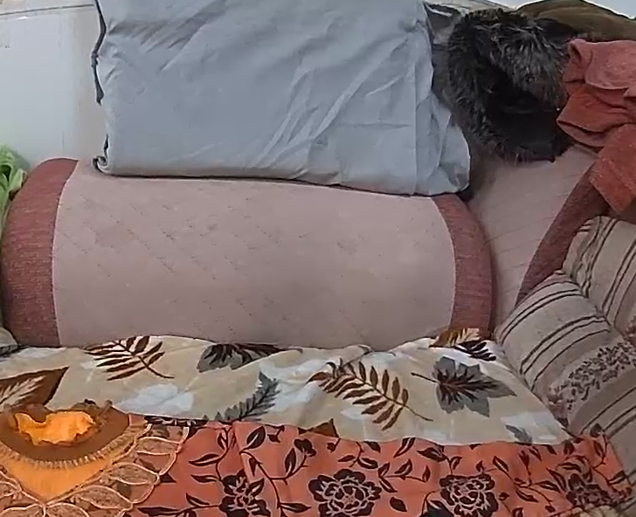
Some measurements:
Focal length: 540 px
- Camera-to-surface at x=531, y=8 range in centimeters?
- 91.7cm
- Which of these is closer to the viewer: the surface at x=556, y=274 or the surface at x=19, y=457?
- The surface at x=19, y=457
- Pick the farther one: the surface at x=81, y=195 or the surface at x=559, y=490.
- The surface at x=81, y=195
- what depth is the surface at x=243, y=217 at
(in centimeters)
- 81.1cm
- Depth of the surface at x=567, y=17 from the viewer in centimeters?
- 87.9cm
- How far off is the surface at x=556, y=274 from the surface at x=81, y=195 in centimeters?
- 81.3cm
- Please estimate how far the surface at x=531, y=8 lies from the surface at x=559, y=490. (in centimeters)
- 84.4cm
